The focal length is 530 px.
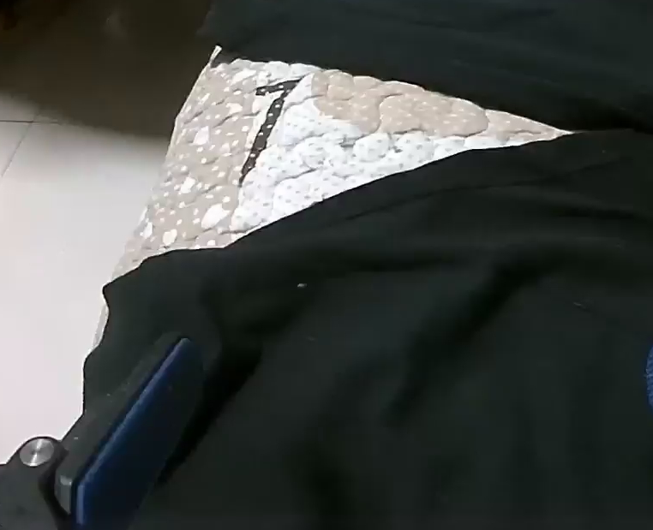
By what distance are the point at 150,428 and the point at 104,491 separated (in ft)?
0.064

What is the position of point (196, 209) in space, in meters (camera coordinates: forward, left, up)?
(0.237, 0.060, 0.024)

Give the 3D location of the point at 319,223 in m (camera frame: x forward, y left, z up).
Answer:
(0.191, 0.003, 0.015)

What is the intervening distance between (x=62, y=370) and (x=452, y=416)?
53.7 cm

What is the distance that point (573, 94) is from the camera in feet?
0.667

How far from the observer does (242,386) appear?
0.558ft

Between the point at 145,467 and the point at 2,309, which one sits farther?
the point at 2,309

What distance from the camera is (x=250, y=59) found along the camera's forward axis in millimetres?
274

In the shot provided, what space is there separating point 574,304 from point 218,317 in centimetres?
12.0

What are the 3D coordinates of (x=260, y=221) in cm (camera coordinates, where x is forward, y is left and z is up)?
(21.4, 2.7, 1.7)

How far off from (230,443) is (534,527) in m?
0.097

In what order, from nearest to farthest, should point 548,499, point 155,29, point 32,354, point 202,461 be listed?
point 548,499 < point 202,461 < point 32,354 < point 155,29

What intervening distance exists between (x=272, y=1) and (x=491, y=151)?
168mm

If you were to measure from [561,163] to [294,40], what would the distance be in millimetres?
154

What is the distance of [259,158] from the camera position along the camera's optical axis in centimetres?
23.3

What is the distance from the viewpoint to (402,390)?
0.523 feet

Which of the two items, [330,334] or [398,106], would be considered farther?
[398,106]

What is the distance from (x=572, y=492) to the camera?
0.451ft

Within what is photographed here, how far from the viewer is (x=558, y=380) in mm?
155

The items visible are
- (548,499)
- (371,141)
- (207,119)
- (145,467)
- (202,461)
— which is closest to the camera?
(145,467)

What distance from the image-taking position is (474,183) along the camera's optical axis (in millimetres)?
188

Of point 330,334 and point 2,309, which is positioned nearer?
point 330,334

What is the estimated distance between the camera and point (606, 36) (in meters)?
0.226
